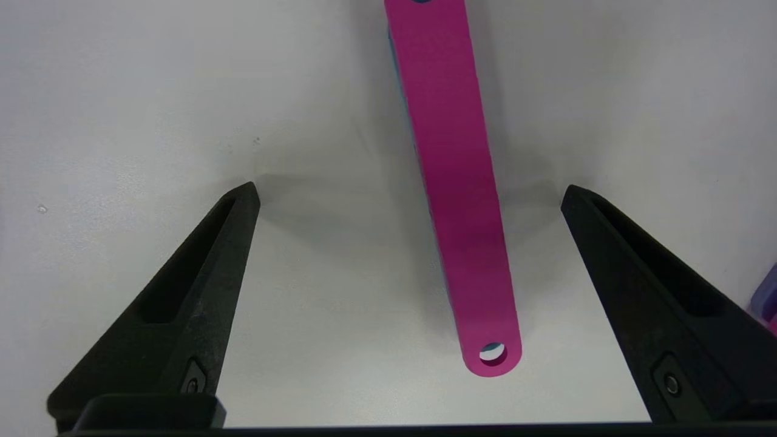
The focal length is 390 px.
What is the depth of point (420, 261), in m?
0.131
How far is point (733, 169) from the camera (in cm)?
12.4
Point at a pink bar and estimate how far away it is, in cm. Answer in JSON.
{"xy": [430, 28], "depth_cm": 9.7}
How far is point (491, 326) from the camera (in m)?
0.124
